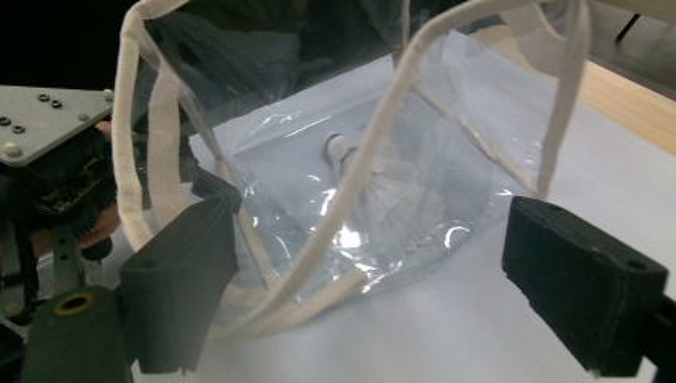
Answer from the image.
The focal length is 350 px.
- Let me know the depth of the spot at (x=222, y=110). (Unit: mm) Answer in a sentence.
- The estimated depth of the spot at (x=222, y=110) from the camera is 419 millimeters.
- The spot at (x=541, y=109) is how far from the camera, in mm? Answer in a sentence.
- Seen from the camera, the spot at (x=541, y=109) lies at a depth of 367 millimeters.
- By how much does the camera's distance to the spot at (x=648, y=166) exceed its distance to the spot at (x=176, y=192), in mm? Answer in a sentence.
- The offset in depth of the spot at (x=648, y=166) relative to the spot at (x=176, y=192) is 73 millimeters.
